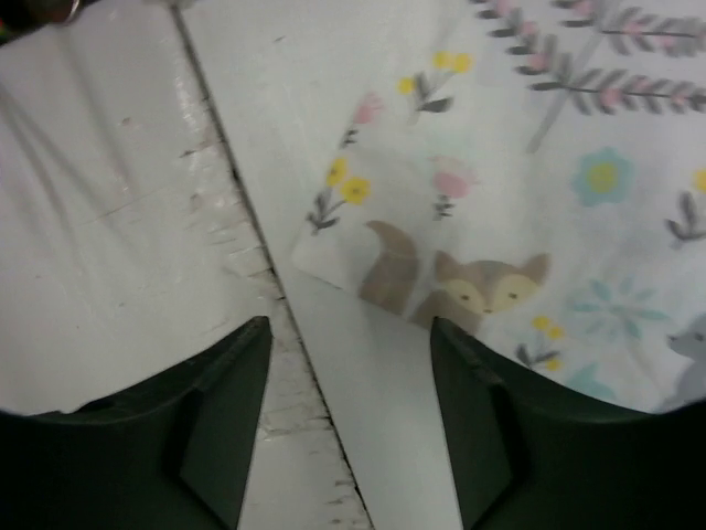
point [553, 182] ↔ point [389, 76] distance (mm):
90
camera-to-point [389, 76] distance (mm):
197
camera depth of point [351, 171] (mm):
212
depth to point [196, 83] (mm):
209
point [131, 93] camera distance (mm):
215
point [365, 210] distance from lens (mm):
217
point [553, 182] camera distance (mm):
201
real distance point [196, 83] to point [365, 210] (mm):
102
